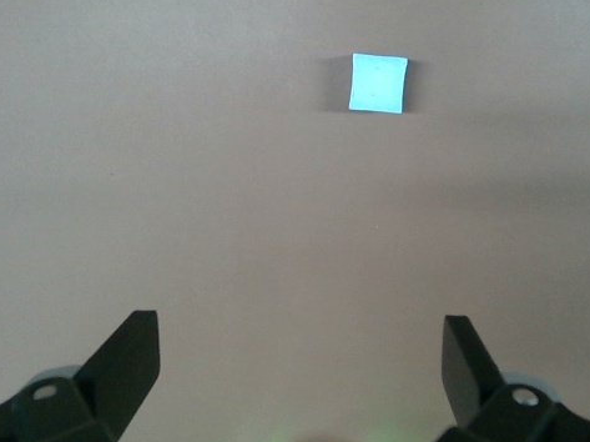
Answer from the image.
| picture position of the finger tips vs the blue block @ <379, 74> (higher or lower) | lower |
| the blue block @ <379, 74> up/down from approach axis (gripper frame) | up: 12.5 cm |
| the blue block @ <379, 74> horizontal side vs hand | right |
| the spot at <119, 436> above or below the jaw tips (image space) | below |
